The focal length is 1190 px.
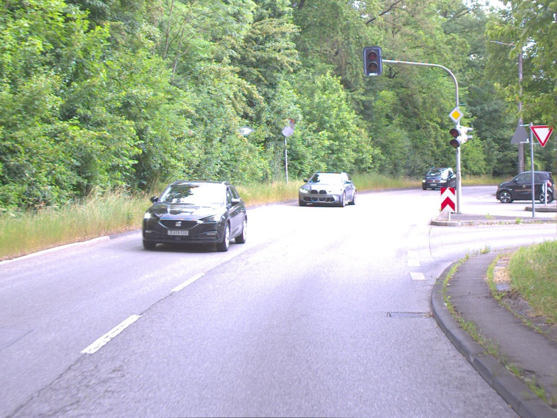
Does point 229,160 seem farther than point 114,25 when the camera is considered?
Yes

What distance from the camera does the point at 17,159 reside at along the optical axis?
2423cm

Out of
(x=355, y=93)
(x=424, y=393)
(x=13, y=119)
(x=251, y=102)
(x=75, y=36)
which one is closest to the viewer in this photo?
(x=424, y=393)

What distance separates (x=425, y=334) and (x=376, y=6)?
63684 mm

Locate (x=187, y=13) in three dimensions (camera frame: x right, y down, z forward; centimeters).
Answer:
(-355, -756, 4631)

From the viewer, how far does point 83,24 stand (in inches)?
1116

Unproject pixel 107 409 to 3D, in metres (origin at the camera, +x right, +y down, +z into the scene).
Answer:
(-1.17, 1.36, 8.14)

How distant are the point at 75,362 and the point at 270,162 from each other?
39.7 m

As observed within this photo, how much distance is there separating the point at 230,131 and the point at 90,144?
1538 cm

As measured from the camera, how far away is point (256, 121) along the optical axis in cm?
5077

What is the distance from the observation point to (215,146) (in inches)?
1677

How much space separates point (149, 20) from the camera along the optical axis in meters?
33.8

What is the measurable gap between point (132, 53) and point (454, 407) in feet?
78.3

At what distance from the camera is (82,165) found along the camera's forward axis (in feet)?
92.7

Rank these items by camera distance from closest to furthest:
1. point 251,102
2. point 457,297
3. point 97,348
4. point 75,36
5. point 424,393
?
1. point 424,393
2. point 97,348
3. point 457,297
4. point 75,36
5. point 251,102

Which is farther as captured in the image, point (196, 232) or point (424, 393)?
point (196, 232)

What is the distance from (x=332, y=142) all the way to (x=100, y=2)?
32.1m

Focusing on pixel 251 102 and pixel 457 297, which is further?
pixel 251 102

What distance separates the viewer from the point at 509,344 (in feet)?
35.5

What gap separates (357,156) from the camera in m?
66.5

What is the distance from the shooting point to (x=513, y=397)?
8.51 m

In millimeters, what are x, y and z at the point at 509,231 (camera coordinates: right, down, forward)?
(6821, 671, 35295)

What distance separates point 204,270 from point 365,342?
9070mm
